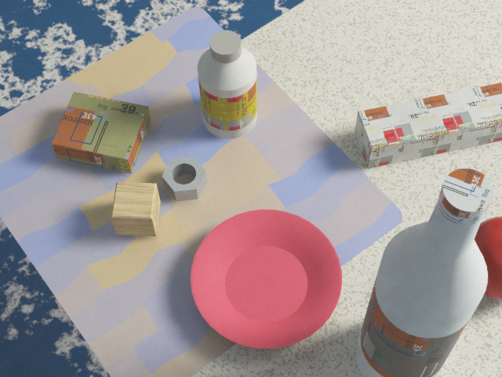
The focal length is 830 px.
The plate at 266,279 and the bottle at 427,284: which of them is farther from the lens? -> The plate.
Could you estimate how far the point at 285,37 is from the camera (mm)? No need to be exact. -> About 944 millimetres.
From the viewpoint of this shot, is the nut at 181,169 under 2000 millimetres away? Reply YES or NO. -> YES.
